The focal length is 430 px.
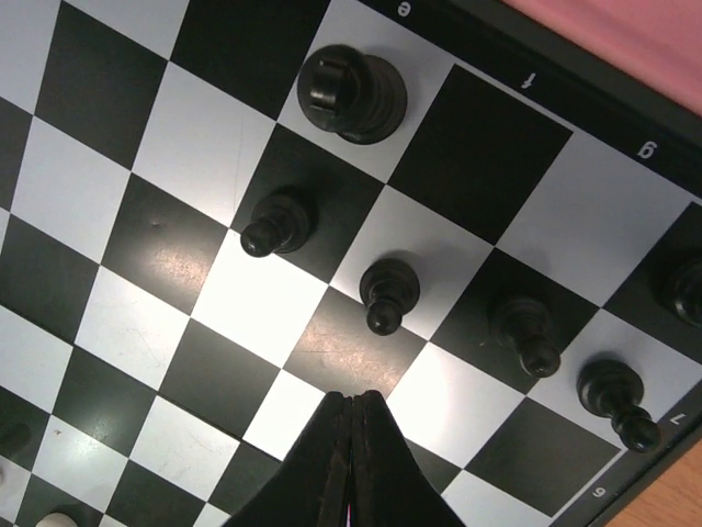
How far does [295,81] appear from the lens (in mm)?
104

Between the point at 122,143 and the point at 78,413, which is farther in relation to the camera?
the point at 78,413

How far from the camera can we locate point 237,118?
109mm

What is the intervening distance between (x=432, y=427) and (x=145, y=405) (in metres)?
0.094

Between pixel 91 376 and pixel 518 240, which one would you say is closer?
pixel 518 240

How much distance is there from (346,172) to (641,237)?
73 millimetres

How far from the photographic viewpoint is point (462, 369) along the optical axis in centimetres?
12.0

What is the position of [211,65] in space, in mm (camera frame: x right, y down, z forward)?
(-35, -49, 106)

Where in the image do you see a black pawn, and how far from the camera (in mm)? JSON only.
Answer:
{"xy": [388, 292], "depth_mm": 103}

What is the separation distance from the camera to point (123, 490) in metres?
0.157

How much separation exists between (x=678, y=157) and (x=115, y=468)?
7.70 inches

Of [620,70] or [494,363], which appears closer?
[620,70]

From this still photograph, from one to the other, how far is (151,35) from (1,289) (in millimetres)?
97

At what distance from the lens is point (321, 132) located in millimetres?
107

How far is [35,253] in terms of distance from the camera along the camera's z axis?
0.132 meters

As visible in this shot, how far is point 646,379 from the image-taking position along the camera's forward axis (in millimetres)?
113

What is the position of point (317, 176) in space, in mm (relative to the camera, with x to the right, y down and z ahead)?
(-9, -22, 110)

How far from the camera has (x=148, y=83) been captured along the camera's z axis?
110 millimetres
